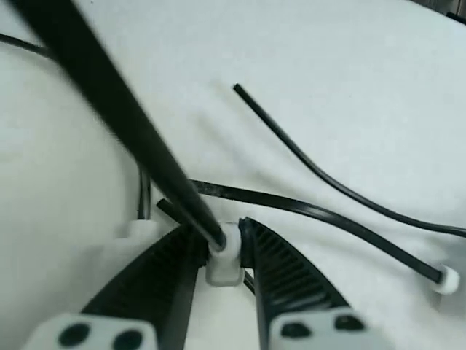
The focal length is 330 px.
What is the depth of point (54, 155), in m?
0.142
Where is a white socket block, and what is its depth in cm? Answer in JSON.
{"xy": [131, 232], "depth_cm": 13.5}
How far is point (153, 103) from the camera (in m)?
0.152
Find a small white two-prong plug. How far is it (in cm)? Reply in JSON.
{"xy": [223, 257], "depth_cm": 11.8}
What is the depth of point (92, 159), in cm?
14.3
